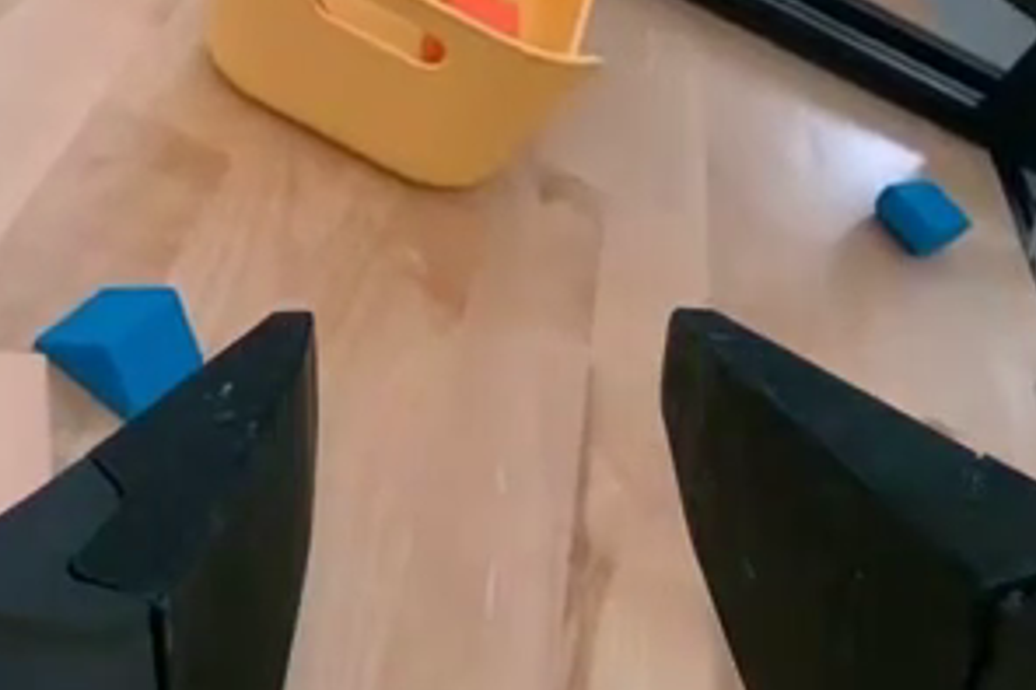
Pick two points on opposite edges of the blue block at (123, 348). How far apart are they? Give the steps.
Actual size ≈ 3.2 cm
Edges: (79, 382), (180, 306)
Size in pixels = √((180 - 79)² + (382 - 306)²) = 126 px
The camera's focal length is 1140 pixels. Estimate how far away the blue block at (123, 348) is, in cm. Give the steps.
Distance from the camera = focal length · actual size / size in pixels = 1140 · 3.2 / 126 = 29.0 cm
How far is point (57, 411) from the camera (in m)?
0.290
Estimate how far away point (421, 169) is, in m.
0.400
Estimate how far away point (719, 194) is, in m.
0.488
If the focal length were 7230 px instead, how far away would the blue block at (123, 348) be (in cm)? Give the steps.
Distance from the camera = focal length · actual size / size in pixels = 7230 · 3.2 / 126 = 183.6 cm
